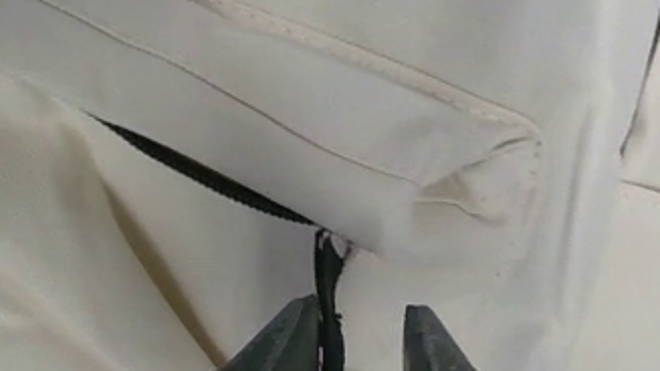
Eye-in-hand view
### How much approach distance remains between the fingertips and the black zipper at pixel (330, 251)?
4 centimeters

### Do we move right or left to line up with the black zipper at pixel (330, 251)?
Left

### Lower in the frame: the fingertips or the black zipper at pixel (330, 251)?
The fingertips

